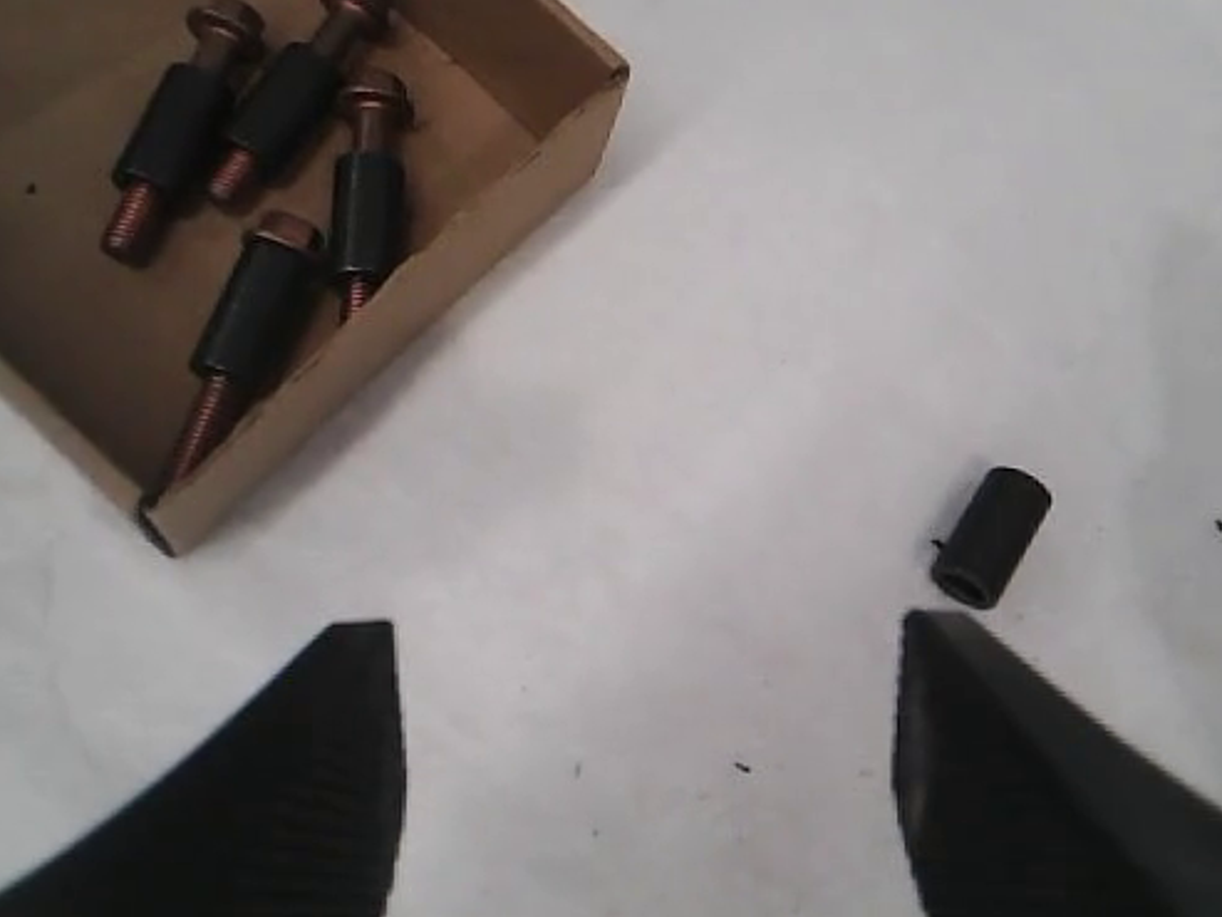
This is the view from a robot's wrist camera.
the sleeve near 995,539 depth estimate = 311mm
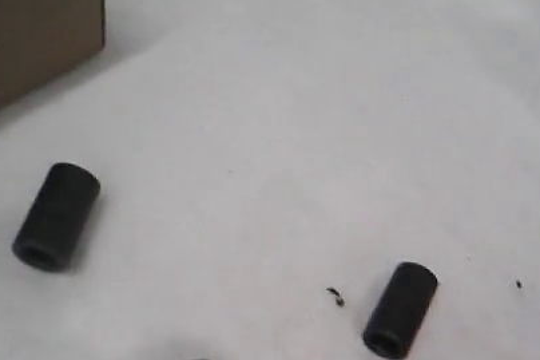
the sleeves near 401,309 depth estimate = 235mm
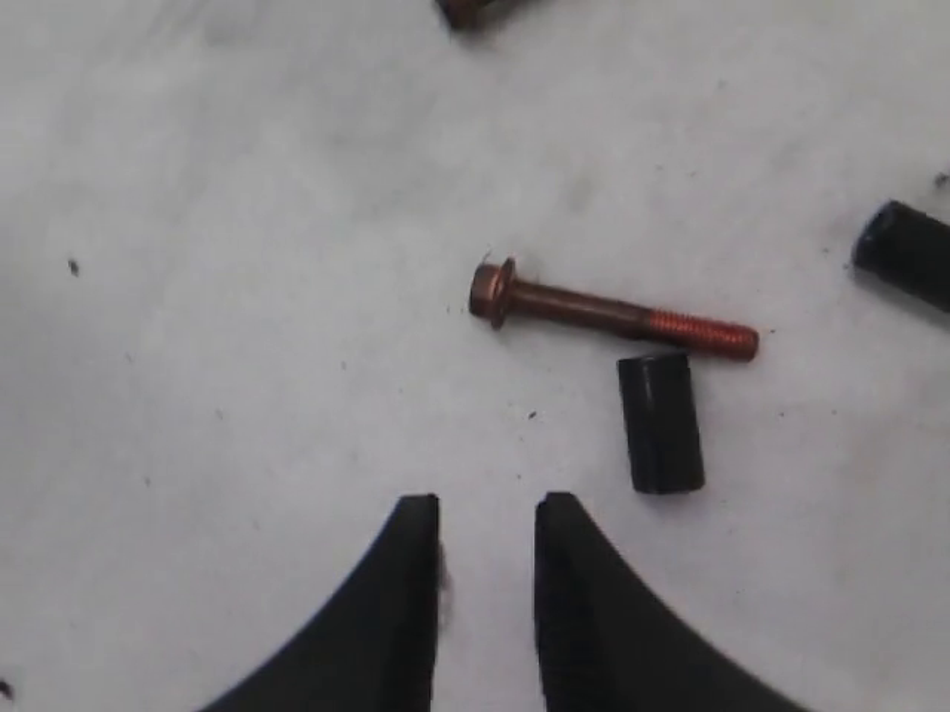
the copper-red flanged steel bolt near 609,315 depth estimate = 189mm
